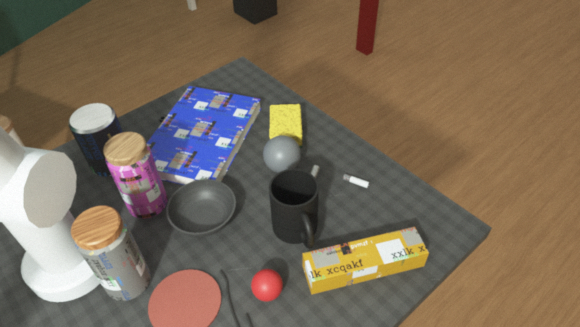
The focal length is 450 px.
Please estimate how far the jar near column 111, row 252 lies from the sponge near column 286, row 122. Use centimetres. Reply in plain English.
Just about 39.6 centimetres.

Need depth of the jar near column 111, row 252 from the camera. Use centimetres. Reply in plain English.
Roughly 54.3 centimetres from the viewpoint.

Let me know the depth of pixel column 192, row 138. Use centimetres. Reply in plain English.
About 81.5 centimetres from the camera.

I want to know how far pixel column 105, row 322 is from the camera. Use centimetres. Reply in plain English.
Roughly 60.8 centimetres.

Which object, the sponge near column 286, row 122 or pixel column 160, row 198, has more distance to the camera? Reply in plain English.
The sponge near column 286, row 122, I'd say.

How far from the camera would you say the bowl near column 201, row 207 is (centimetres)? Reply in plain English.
It's about 73.2 centimetres away.

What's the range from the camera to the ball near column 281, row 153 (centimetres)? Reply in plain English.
I'd estimate 73.8 centimetres.

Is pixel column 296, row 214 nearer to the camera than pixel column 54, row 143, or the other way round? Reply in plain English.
The nearer one is pixel column 296, row 214.

